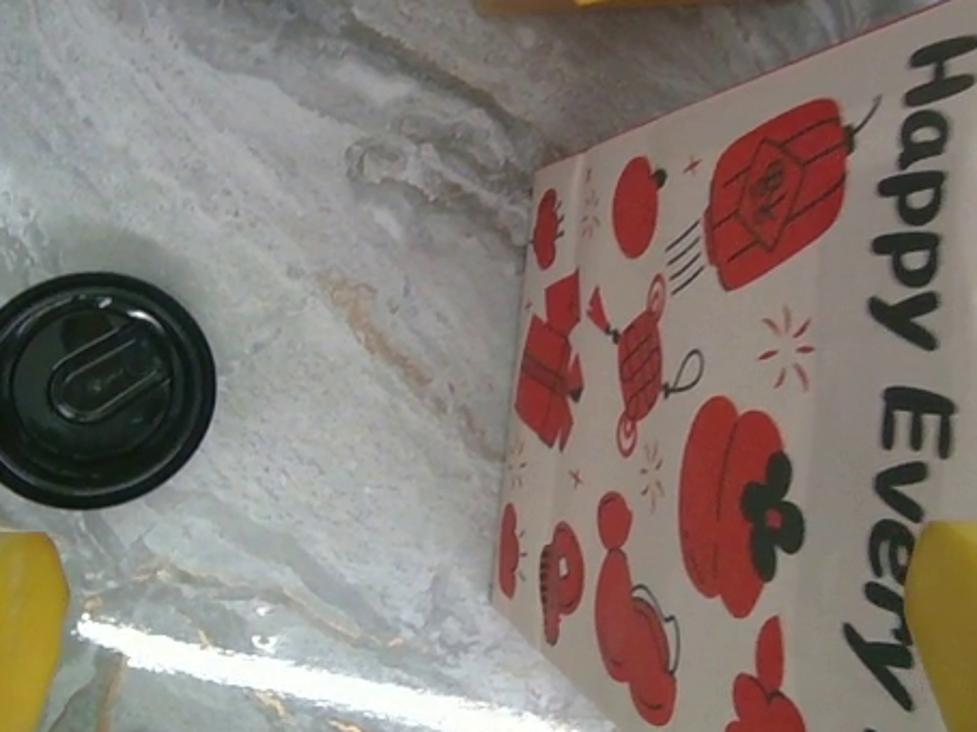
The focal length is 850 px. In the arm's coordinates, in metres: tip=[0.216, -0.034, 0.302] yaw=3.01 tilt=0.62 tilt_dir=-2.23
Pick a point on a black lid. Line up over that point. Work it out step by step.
Black lid: pixel (87, 379)
Where the gripper would land: (255, 391)
Error right in the image ≈ -0.068 m
Error up in the image ≈ 0.007 m
Image right, in the arm's axes = (cos(yaw), sin(yaw)) = (cos(3.01), sin(3.01)) = (-0.991, 0.131)
Image up, in the arm's axes = (-sin(yaw), cos(yaw)) = (-0.131, -0.991)
Move = error right × image right + error up × image up = -0.068 × (-0.991, 0.131) + 0.007 × (-0.131, -0.991) = (0.066, -0.016) m
New position = tip + move = (0.216, -0.034) + (0.066, -0.016) = (0.282, -0.050) m
Length of the move = √(0.066² + (-0.016)²) = 0.068 m
Lined up already (within 0.02 m)? 0.068 ≥ 0.02, so no
